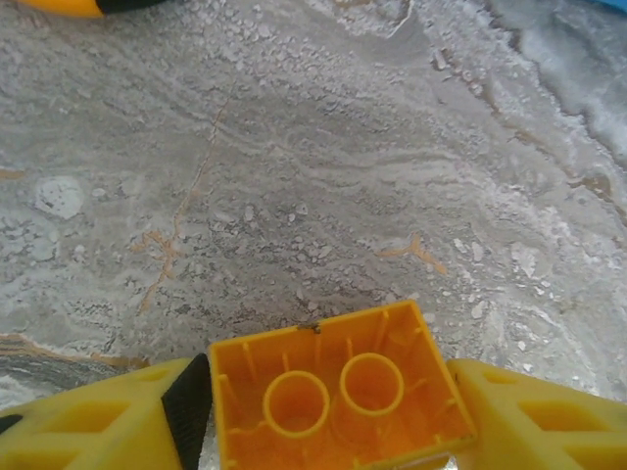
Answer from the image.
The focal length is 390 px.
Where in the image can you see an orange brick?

(338, 393)

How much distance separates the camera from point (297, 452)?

The picture puts point (297, 452) at a depth of 7.5 cm.

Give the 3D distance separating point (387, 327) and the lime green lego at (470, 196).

I don't see any lime green lego in this image.

